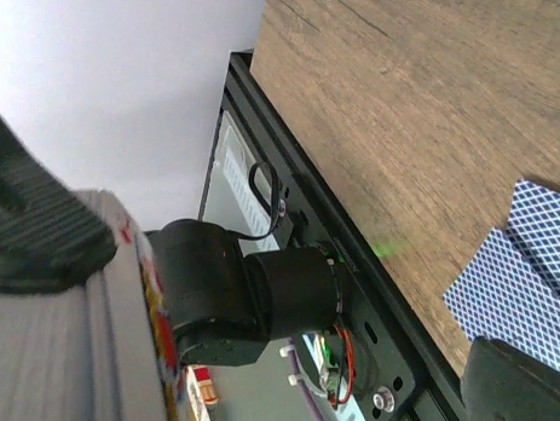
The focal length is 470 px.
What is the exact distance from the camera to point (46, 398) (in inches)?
1.93

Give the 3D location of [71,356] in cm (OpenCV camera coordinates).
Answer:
(-2.5, 1.8, 5.6)

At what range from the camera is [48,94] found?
489 mm

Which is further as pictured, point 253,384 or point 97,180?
point 97,180

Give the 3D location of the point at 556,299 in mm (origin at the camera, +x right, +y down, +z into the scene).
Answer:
(113, 36, 199)

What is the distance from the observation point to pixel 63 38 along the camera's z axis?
45.5 cm

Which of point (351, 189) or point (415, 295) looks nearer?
point (415, 295)

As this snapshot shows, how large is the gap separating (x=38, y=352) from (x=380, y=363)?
0.905ft

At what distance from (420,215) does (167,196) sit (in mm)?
446

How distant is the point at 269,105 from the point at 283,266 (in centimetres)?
19.6

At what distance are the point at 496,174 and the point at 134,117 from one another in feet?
1.418

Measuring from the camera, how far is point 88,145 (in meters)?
0.551

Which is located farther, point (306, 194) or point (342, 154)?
point (306, 194)

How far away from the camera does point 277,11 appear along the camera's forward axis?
422mm

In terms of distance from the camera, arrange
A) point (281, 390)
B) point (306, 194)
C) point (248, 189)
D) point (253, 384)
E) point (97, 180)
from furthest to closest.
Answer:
point (97, 180) > point (253, 384) > point (248, 189) > point (281, 390) > point (306, 194)

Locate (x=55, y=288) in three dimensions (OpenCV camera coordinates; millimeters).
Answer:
(-33, 11, 67)

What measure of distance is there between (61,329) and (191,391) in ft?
2.272

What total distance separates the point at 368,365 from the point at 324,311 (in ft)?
0.146

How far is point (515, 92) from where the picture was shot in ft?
0.704

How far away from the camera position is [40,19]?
0.435m

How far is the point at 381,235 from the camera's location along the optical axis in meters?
0.311

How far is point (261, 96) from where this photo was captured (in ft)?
1.541

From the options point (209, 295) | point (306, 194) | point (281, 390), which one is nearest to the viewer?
point (209, 295)
